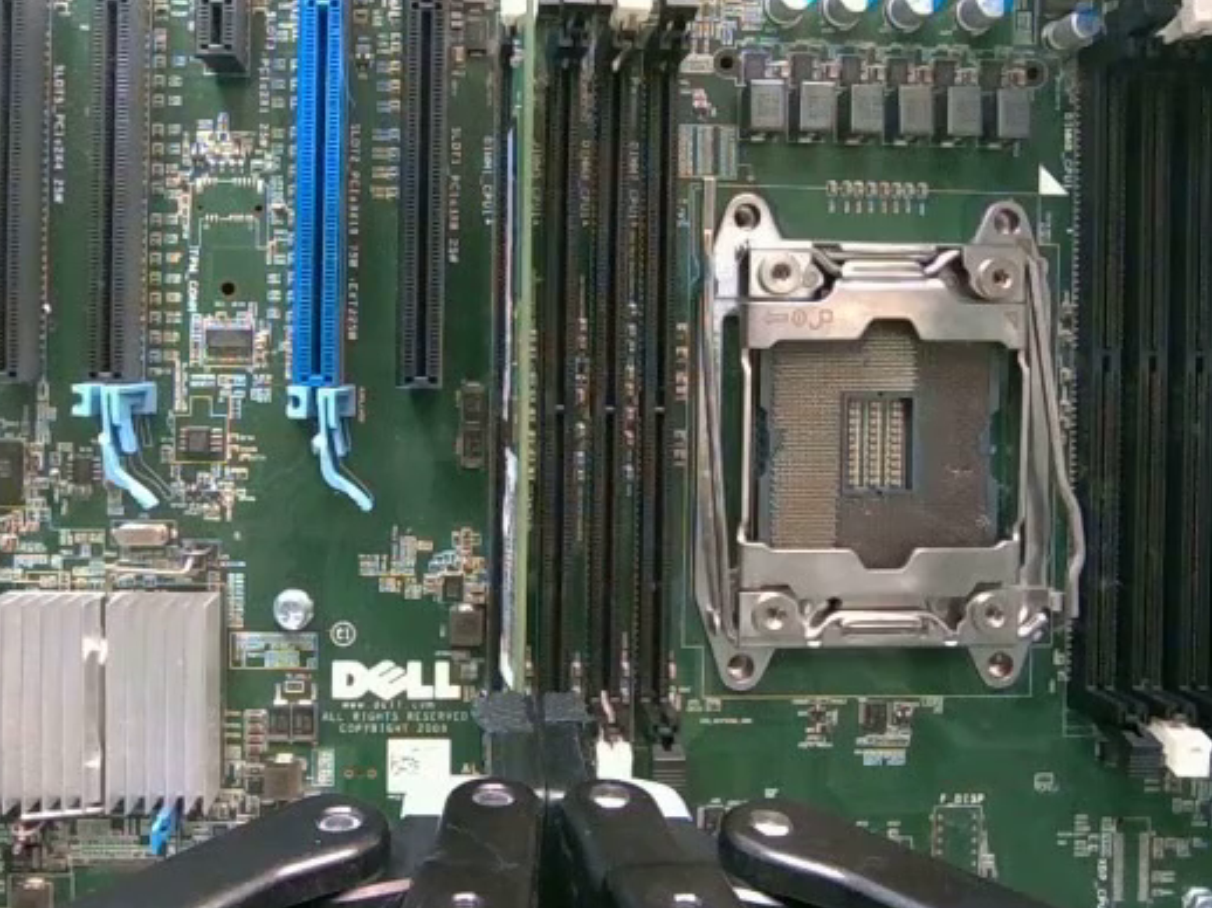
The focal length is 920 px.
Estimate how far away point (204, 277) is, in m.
0.19
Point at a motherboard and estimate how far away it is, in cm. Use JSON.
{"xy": [445, 579], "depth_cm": 19.3}
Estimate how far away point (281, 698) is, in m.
0.19
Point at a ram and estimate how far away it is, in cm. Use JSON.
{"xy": [508, 394], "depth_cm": 18.0}
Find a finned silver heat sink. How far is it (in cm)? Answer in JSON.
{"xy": [106, 698], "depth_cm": 18.2}
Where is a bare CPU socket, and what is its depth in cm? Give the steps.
Position in the image: (880, 427)
Endpoints: (877, 244), (877, 647)
Span in pixels = 647 - 244 = 403 px
Physical span ≈ 8.5 cm
Depth = focal length * physical span / span in pixels = 920 * 8.5 / 403 = 19.4 cm
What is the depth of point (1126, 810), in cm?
20.0
